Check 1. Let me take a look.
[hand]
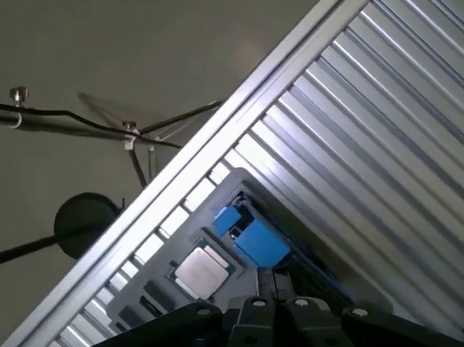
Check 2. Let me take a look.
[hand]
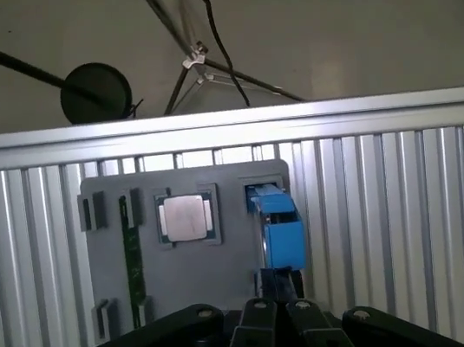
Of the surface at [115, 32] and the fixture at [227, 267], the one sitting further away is the surface at [115, 32].
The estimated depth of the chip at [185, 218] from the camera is 32 cm.
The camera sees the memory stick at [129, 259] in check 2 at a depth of 33 cm.
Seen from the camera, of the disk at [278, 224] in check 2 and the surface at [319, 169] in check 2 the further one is the surface at [319, 169] in check 2.
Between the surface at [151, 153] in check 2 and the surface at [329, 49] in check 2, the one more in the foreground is the surface at [151, 153] in check 2.
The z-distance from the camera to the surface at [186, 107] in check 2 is 110 cm.
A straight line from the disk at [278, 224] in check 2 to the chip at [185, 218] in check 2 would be 15 cm long.
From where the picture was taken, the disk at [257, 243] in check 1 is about 19 cm away.
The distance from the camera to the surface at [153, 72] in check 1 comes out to 114 cm.
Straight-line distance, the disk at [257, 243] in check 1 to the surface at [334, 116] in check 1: 20 cm.
